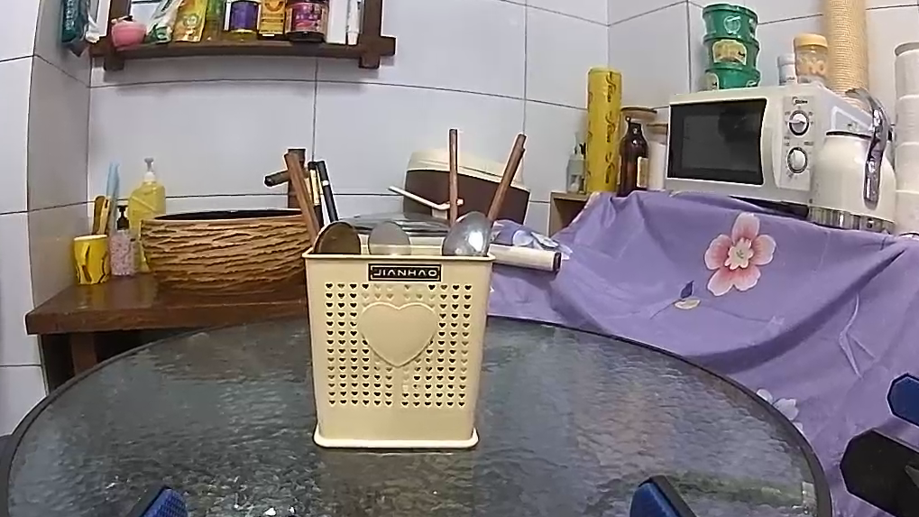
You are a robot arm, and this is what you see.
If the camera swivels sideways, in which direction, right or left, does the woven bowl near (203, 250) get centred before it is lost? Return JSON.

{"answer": "left"}

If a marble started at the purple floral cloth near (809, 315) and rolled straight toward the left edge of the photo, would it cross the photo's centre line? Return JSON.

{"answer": "yes"}

